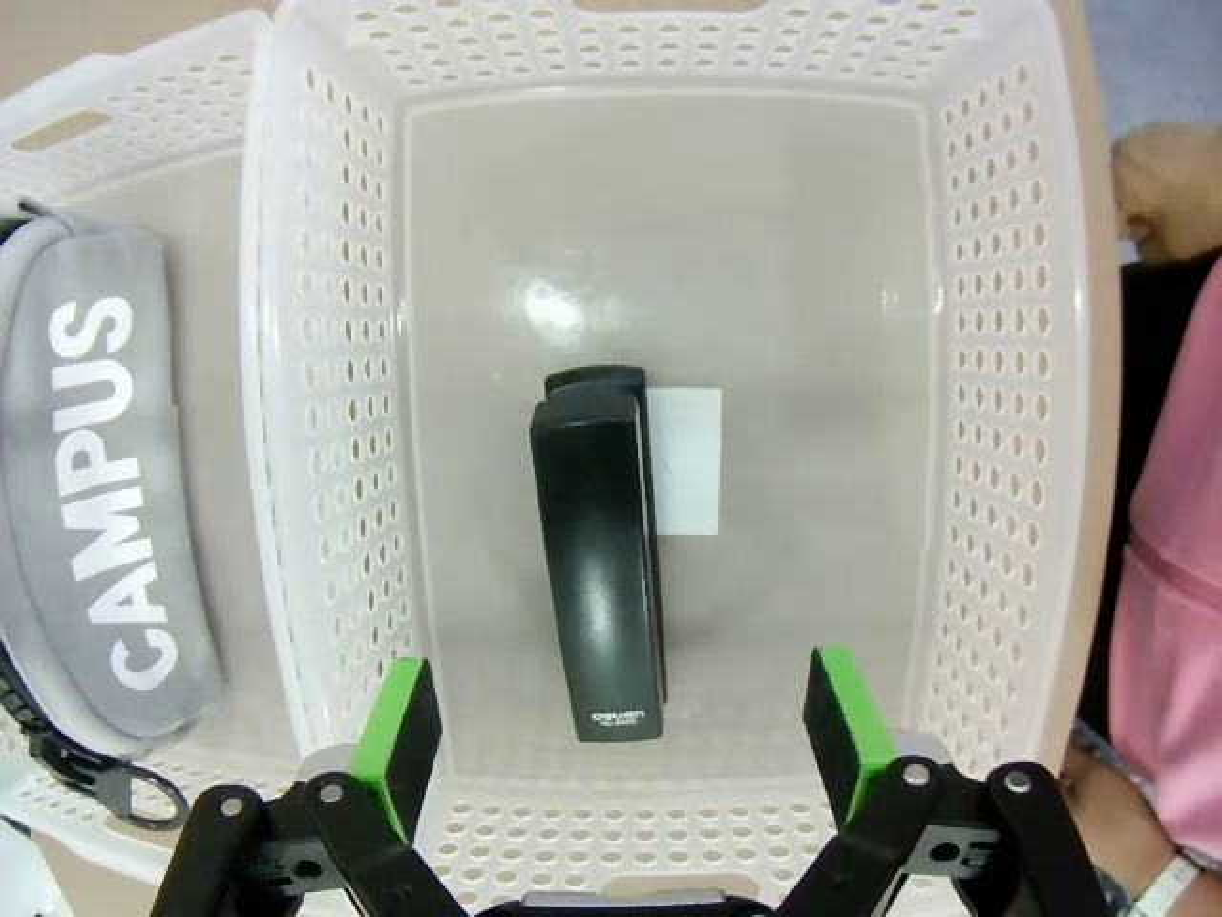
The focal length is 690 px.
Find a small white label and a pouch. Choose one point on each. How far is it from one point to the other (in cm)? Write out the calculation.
Small white label: at (686, 461), depth ~ 23.3 cm
Pouch: at (105, 495), depth ~ 20.7 cm
Offset across the image ~ 21.2 cm
Depth offset = 23.3 - 20.7 = 2.6 cm
Straight-line distance = sqrt(offset across the image**2 + depth offset**2) = sqrt(21.2**2 + 2.6**2) = 21.4 cm
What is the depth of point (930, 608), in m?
0.228
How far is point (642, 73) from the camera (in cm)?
20.3
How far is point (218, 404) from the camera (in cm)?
23.7
